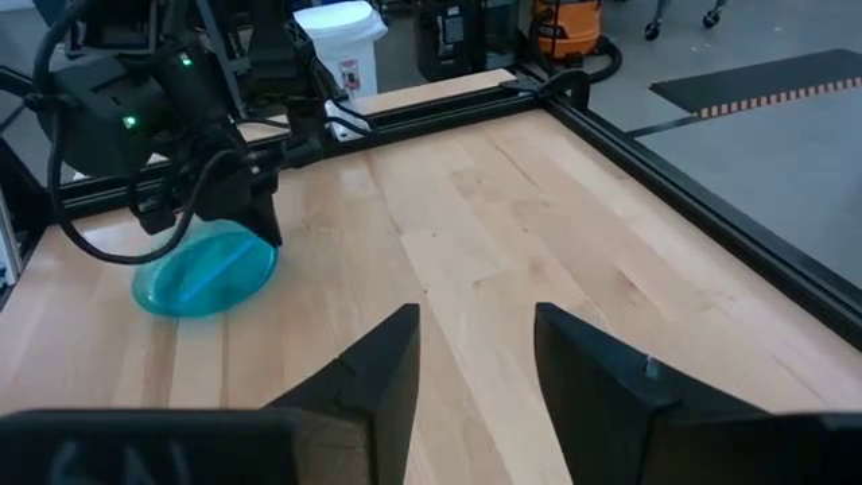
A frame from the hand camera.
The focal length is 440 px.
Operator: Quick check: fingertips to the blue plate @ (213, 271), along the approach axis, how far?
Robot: 309 millimetres
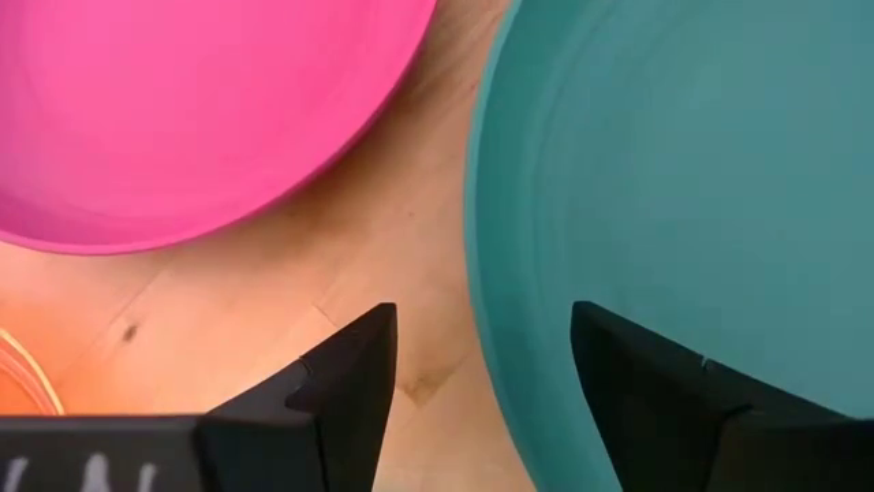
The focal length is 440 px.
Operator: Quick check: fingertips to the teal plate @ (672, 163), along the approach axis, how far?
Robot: 39 millimetres
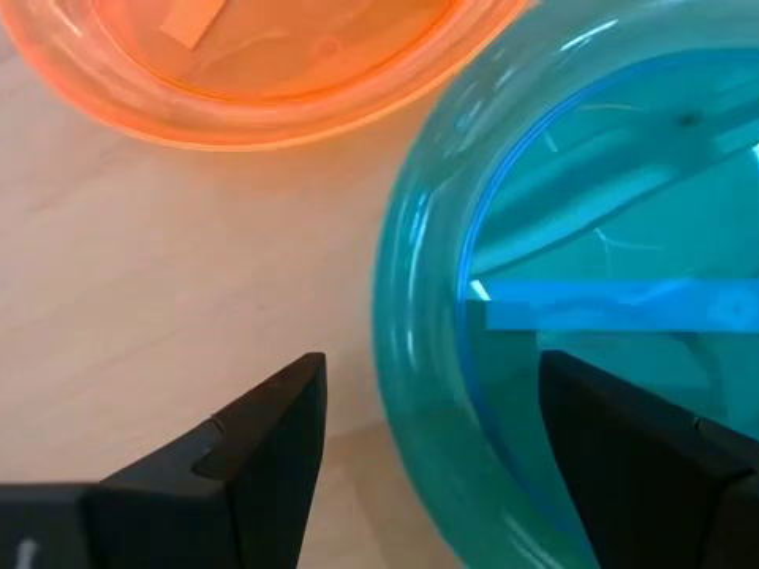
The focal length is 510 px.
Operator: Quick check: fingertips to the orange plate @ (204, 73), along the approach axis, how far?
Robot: 49 millimetres
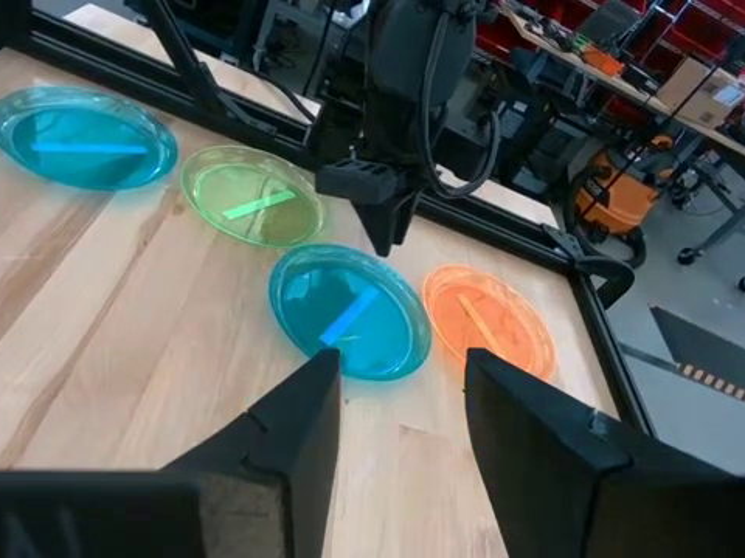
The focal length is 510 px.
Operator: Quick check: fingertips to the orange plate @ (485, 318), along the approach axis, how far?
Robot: 392 millimetres
